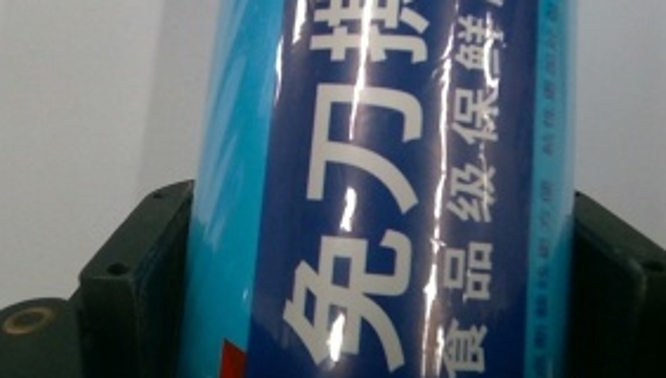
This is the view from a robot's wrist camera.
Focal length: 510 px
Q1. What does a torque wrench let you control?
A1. How tightly a fastener is turned

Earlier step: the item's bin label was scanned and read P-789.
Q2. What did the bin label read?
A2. P-789

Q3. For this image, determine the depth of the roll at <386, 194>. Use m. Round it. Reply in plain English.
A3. Looks like 0.06 m.

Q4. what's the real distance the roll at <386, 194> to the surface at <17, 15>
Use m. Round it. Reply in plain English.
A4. About 0.12 m.

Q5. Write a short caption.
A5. A shiny blue package with white Chinese lettering sits between two black gripper jaws.

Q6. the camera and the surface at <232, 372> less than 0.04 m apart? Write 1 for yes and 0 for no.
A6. 0

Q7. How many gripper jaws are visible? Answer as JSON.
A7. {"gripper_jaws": 2}

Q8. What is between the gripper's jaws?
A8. A blue package with Chinese text

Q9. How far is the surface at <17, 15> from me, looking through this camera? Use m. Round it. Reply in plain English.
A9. Maybe 0.13 m.

